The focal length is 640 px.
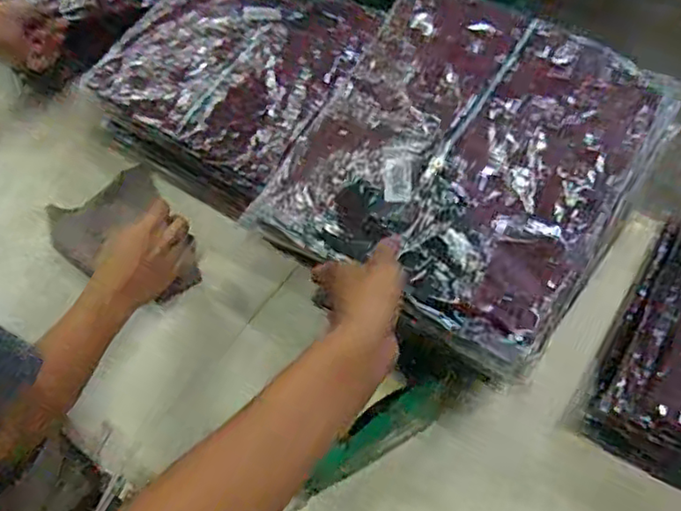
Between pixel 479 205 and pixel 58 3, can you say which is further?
pixel 58 3

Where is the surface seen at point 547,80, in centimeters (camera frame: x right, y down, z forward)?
(20.4, -17.2, 63.5)

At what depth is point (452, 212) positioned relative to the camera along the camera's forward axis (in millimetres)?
579

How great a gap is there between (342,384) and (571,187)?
0.31 meters

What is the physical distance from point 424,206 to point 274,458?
271 millimetres

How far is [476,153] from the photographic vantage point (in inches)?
23.56

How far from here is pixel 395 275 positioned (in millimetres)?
473

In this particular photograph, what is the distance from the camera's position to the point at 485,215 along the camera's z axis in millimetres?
584

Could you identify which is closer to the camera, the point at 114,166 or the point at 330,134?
the point at 330,134

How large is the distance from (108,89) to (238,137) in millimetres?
208

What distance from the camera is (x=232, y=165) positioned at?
819 mm

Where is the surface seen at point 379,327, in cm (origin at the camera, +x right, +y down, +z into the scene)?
(2.7, 5.1, 44.9)

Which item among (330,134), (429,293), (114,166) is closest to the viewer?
(429,293)

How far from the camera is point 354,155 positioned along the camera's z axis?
0.63 metres

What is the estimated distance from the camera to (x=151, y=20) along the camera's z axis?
3.020 feet

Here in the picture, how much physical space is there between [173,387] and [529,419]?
17.29 inches

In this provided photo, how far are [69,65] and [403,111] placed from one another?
1.987ft

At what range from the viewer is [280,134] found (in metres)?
0.83

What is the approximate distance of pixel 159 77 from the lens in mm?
875

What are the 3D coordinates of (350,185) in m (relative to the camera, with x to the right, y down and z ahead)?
(0.009, -0.067, 0.612)

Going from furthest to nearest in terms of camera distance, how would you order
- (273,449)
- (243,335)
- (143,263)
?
(243,335) > (143,263) > (273,449)

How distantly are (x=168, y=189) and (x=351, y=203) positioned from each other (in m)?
0.39

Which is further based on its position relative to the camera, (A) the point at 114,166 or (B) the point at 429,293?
(A) the point at 114,166
